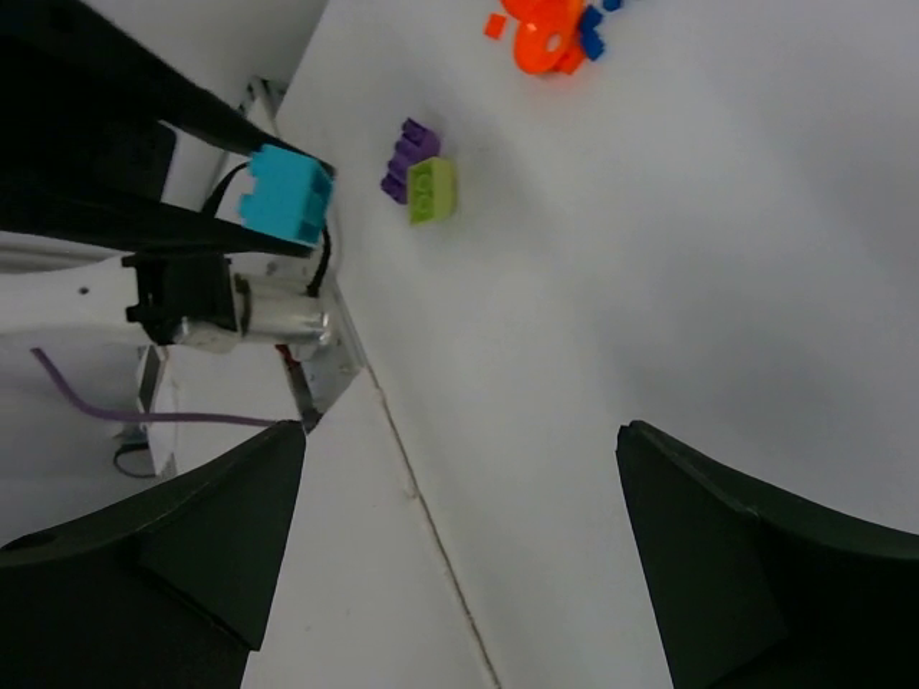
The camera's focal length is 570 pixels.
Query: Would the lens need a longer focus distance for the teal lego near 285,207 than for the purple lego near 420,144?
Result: no
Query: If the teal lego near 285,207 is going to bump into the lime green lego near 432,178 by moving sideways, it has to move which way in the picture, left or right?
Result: right
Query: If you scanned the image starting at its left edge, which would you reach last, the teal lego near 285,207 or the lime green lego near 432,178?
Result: the lime green lego
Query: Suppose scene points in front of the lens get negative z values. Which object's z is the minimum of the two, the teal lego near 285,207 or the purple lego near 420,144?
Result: the purple lego
